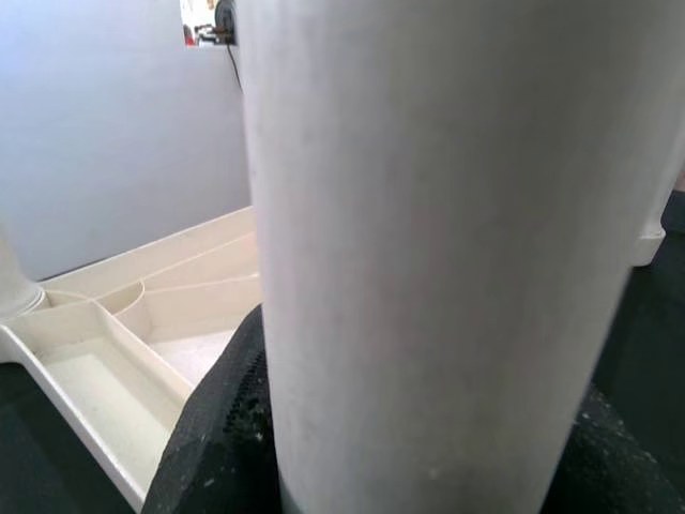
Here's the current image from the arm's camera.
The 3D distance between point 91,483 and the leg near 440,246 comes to 24.8 cm.
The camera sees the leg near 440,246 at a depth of 4.8 cm.
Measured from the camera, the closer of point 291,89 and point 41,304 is point 291,89.
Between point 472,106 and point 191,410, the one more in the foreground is point 472,106.
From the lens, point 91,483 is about 21.8 cm away.
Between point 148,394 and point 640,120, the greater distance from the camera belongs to point 148,394.
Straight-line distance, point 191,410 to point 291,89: 4.7 cm.
